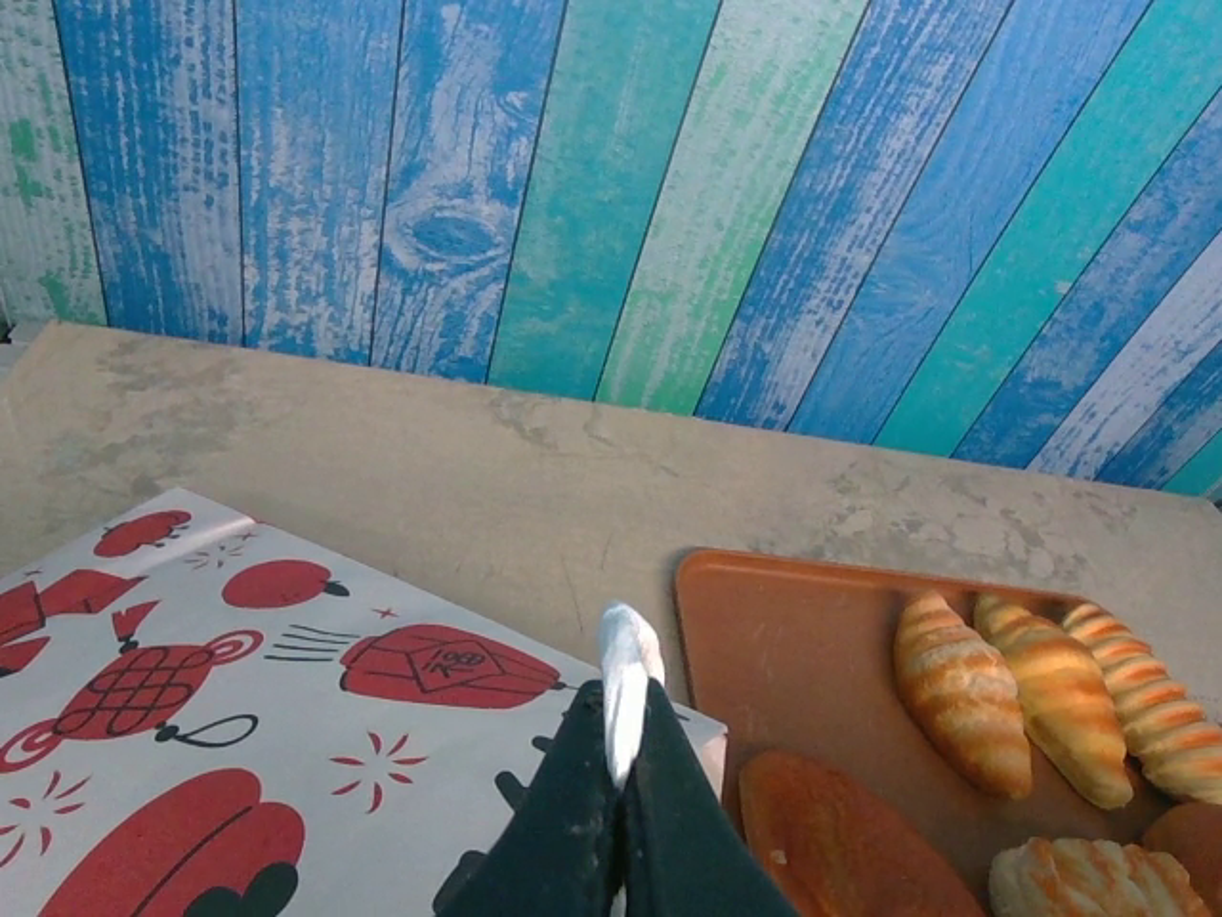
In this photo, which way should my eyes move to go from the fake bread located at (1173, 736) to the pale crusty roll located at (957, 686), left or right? Left
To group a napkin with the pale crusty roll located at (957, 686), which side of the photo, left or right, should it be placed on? Right
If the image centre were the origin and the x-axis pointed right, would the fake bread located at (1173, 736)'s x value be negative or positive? Positive
